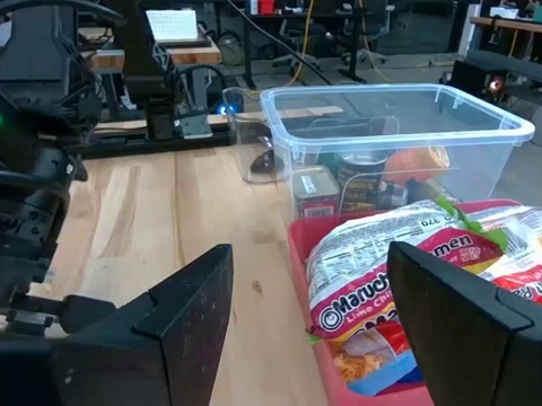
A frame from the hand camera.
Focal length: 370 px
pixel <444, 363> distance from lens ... 0.09 meters
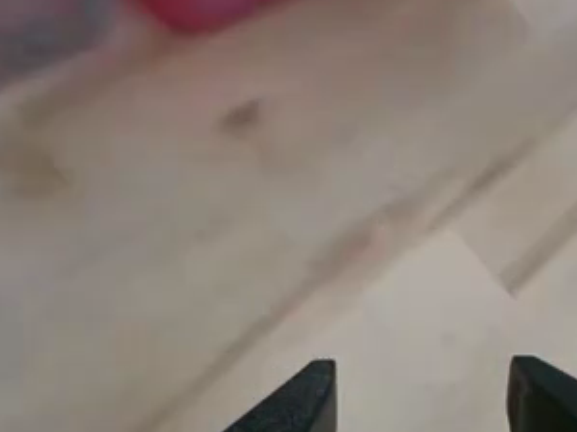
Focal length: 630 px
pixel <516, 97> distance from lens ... 0.29 meters
